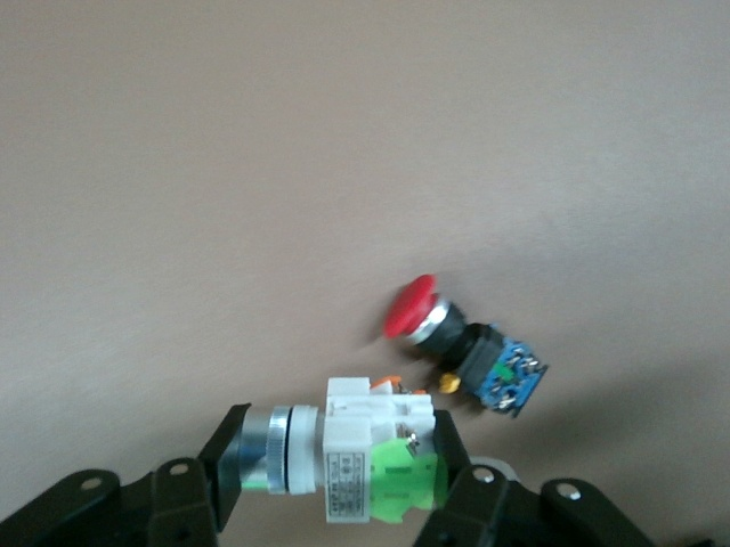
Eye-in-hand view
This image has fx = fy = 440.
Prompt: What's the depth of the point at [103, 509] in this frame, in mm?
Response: Roughly 102 mm

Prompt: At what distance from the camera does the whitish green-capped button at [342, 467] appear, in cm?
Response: Roughly 12.9 cm

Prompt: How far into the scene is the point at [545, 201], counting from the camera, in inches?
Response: Roughly 10.2 in

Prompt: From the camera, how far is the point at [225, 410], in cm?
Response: Roughly 22.6 cm

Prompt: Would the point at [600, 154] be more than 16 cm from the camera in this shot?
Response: Yep

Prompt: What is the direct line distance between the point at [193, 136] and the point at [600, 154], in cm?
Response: Roughly 23.7 cm

